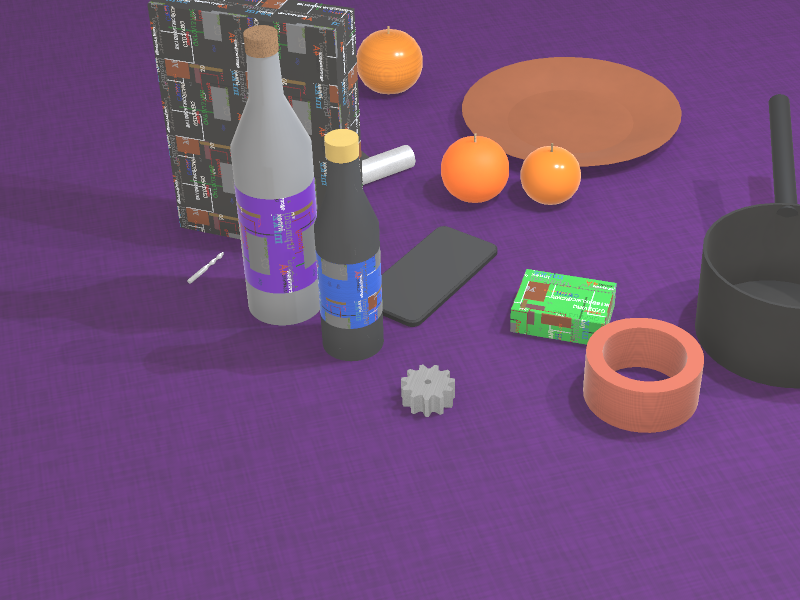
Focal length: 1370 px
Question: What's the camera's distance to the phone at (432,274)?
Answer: That's 1.41m.

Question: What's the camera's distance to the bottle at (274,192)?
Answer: That's 1.27m.

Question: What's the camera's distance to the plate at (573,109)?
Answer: That's 1.68m.

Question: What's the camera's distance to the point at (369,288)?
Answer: That's 1.28m.

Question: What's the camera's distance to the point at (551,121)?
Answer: That's 1.66m.

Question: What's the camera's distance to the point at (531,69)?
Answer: That's 1.74m.

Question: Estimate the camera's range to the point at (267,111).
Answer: Approximately 1.24m.

